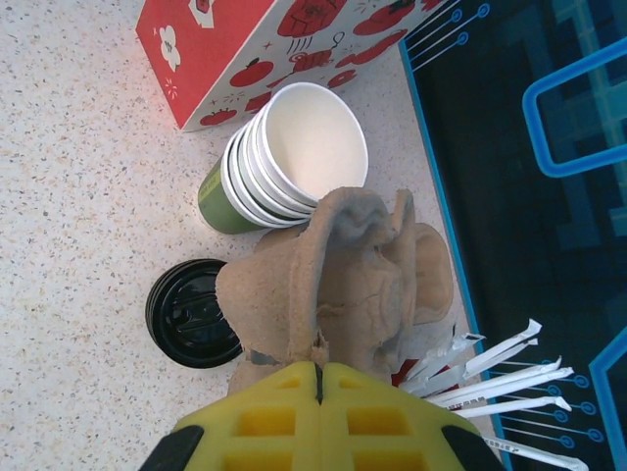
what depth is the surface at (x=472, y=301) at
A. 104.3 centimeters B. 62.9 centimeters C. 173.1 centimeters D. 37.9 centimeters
B.
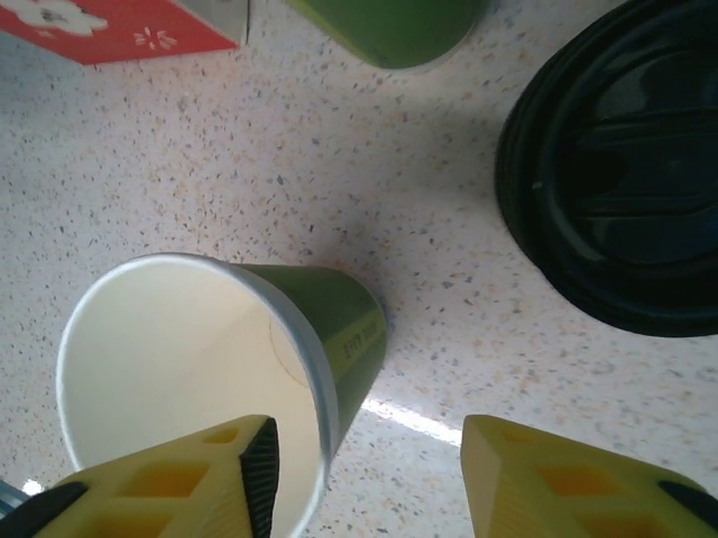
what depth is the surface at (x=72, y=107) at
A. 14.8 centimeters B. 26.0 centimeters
B.
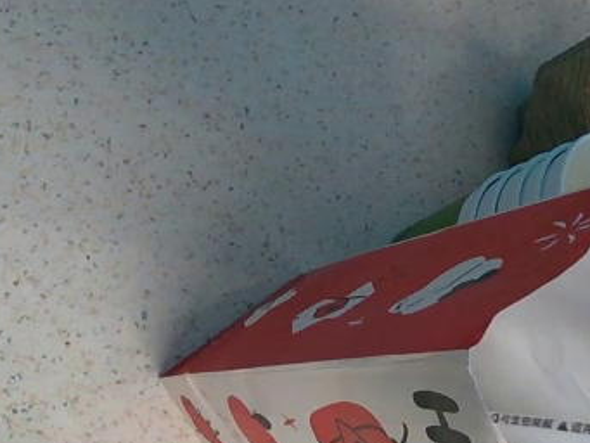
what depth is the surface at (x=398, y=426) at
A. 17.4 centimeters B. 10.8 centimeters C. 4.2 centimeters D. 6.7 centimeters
A.
